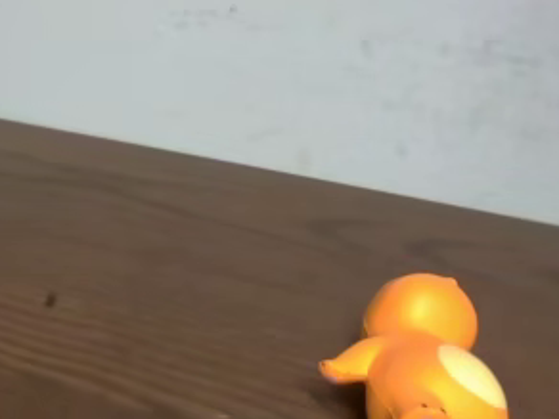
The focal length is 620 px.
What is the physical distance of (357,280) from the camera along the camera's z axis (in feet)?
1.572

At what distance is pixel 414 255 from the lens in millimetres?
528

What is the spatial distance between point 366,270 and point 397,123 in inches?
6.87

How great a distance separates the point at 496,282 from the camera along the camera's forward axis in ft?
1.673

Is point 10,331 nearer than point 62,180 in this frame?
Yes

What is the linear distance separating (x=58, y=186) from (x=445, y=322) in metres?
0.357

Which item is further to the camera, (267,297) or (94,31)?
(94,31)

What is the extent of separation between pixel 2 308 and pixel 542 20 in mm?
482

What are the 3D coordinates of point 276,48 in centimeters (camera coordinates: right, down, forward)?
(-0.5, -14.7, 59.2)

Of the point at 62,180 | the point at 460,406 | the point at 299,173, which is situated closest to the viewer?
the point at 460,406

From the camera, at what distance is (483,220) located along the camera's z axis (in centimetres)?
61.0

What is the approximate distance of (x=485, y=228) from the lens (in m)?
0.594

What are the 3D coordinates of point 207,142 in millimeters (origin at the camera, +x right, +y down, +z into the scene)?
(-75, -67, 640)

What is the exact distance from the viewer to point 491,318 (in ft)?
1.517

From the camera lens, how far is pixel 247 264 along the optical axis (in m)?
0.475

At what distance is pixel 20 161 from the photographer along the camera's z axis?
574 millimetres

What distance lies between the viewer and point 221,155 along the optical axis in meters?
0.644

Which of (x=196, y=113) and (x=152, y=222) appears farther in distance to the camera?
(x=196, y=113)

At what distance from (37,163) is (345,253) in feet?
0.984

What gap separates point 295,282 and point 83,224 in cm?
17.7

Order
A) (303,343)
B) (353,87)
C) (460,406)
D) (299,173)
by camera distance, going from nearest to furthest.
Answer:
1. (460,406)
2. (303,343)
3. (353,87)
4. (299,173)

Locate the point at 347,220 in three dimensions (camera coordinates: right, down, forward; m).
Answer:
(0.059, 0.011, 0.567)

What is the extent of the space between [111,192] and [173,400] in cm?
25.9
